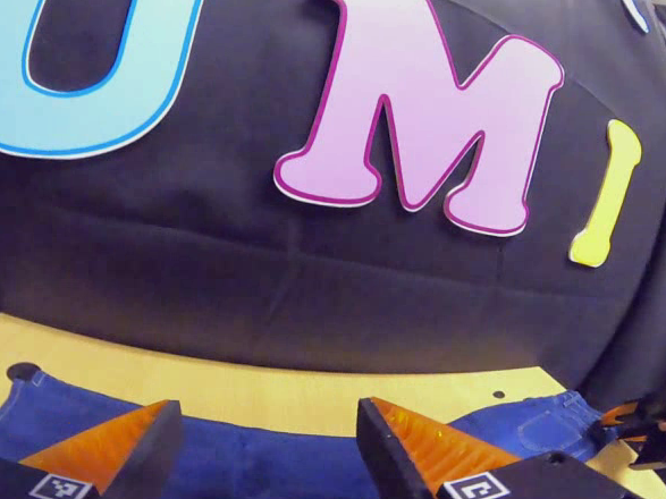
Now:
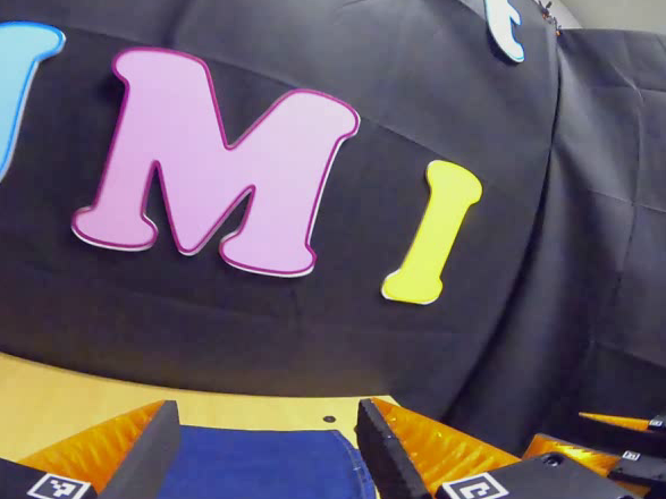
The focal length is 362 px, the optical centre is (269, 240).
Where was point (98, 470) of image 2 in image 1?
on the gripper
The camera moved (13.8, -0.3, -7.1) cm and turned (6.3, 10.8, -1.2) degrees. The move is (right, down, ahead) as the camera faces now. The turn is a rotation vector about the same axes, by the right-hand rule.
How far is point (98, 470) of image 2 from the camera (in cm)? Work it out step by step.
In image 1: it moves with the camera, so can't triangulate
Depth by eye ≈ 7.5 cm
